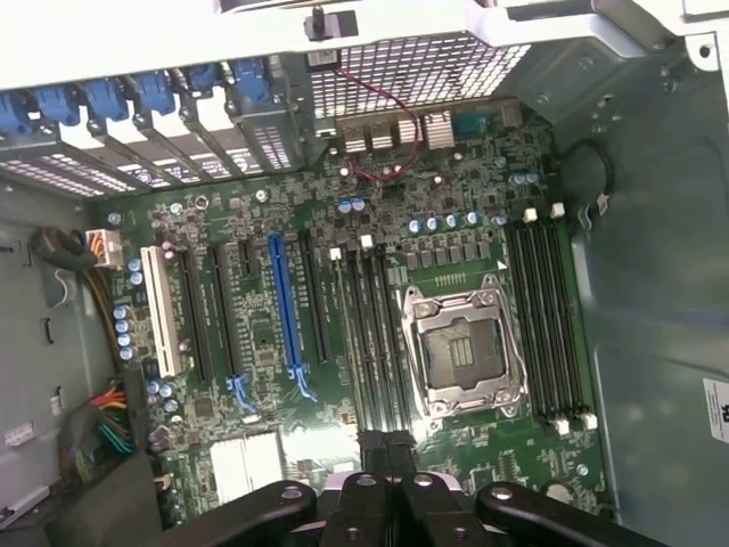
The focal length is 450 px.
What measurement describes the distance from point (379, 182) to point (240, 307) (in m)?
0.130

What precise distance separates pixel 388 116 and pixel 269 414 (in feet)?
0.707

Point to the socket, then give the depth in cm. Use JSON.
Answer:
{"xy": [461, 354], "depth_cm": 31.7}

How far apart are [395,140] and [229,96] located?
0.131 m

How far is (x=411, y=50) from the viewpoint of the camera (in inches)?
8.22

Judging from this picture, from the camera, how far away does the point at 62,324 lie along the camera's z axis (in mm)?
261

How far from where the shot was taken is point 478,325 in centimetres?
31.8

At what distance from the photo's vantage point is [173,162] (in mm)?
257

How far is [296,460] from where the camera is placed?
0.311 metres

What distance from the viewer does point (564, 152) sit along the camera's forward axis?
31.2 centimetres

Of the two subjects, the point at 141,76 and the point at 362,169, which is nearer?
the point at 141,76

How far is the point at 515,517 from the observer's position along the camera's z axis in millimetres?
91

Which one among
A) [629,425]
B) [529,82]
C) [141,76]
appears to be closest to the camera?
[141,76]

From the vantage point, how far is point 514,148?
0.325m

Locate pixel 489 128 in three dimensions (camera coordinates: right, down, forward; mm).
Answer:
(90, -108, 322)

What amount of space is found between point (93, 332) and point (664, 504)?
37.3 centimetres

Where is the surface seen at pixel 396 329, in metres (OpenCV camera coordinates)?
(0.023, 0.036, 0.316)

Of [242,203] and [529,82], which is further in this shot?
[242,203]
